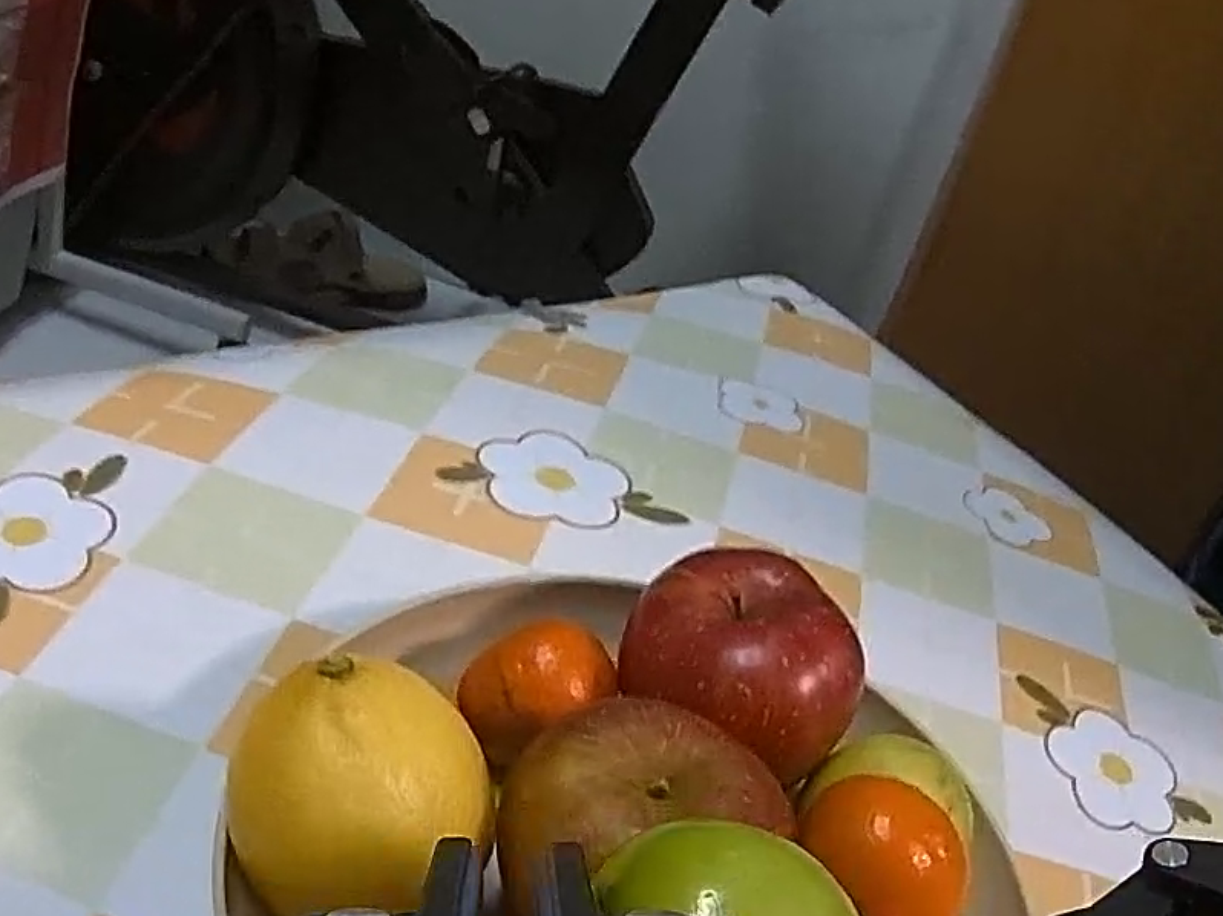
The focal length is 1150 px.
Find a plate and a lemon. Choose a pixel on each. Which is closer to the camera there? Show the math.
Plate: at (432, 636), depth: about 29.0 cm
Lemon: at (356, 768), depth: about 21.0 cm
Depths: 21.0 < 29.0
Closer: lemon
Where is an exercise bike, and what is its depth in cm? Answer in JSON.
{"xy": [210, 91], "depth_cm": 114.7}
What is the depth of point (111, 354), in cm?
121.2
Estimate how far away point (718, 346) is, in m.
0.508
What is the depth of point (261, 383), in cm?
40.9
